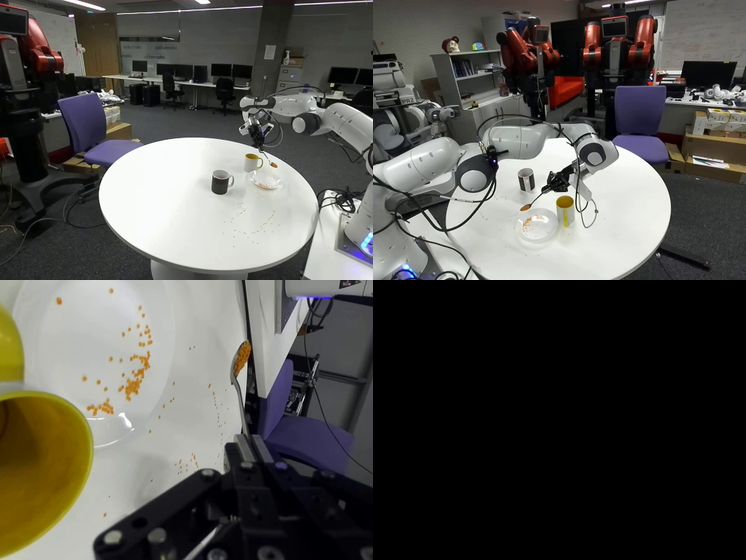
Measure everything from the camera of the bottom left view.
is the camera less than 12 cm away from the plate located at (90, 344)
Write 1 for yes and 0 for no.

0

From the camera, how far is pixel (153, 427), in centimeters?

It's roughly 37.6 cm from the lens.

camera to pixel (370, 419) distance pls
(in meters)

2.777 m, roughly.

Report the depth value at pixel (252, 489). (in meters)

Close to 0.100 m.

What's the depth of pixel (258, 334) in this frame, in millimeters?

Somewhere near 566 mm.

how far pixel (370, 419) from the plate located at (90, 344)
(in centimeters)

Around 321.6 cm, point to point.

